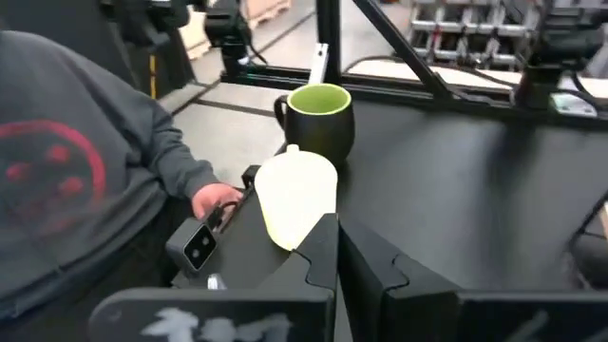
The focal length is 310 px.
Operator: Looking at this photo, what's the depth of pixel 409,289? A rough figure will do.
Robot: About 0.06 m
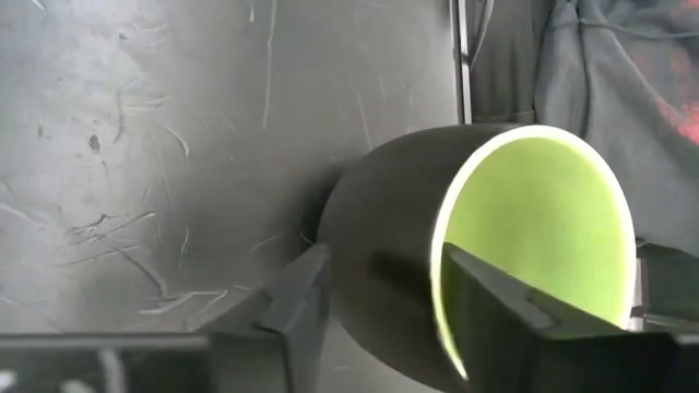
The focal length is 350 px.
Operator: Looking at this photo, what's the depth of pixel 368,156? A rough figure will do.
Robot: About 0.14 m
